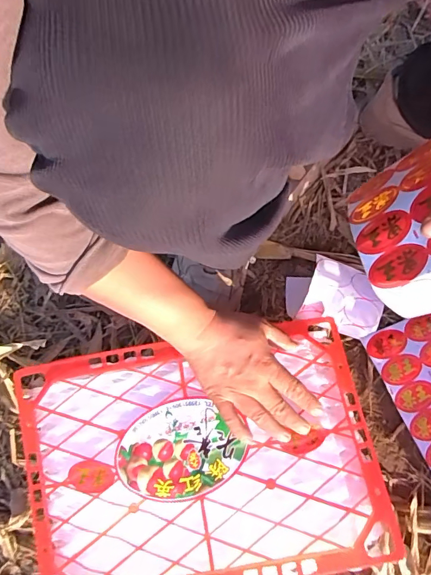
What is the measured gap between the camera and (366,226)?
0.439 m

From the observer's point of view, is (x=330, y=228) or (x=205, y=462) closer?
(x=205, y=462)

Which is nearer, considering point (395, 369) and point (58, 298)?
point (395, 369)

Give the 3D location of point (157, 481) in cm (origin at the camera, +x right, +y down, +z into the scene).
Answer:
(-6.8, 22.9, 49.6)

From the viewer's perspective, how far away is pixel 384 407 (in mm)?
567

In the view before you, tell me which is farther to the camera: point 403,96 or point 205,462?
point 403,96

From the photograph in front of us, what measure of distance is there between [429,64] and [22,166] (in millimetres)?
548

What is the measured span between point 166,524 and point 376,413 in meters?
0.305

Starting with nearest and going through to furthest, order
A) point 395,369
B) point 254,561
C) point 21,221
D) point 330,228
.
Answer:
point 21,221
point 254,561
point 395,369
point 330,228

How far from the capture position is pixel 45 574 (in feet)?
1.629

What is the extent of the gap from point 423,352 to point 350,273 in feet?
0.486

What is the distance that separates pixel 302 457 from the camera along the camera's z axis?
0.488m

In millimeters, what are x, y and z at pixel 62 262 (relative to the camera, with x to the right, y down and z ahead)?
(-135, -22, 380)

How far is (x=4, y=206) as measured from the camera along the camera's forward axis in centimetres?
32.5

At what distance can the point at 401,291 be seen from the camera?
0.402 m

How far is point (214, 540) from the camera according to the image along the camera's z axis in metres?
0.472

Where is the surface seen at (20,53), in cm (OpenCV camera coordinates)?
(-10.1, -12.1, 22.8)

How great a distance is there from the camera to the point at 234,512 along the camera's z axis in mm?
478

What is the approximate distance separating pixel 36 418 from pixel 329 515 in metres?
0.366

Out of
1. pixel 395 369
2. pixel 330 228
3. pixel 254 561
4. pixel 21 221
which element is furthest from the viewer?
pixel 330 228

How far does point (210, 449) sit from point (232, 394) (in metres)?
0.086

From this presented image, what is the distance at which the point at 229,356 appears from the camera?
46.3 cm

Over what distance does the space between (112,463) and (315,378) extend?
0.876ft
